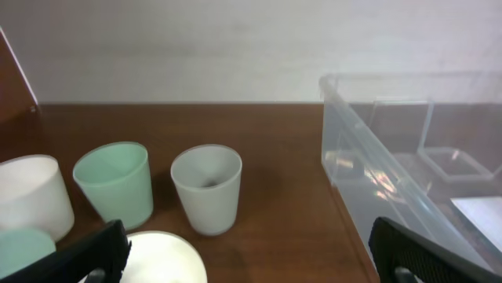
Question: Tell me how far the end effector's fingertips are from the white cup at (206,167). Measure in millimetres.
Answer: 230

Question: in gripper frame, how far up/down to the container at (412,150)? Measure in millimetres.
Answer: 128 down

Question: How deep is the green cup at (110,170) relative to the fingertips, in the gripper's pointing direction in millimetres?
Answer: 199

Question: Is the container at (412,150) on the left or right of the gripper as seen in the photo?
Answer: right

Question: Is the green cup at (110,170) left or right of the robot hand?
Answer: left

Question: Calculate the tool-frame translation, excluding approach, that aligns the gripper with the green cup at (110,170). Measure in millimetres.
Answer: 177 left / 100 down

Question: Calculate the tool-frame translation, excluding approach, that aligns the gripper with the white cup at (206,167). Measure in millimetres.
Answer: 57 left / 97 down

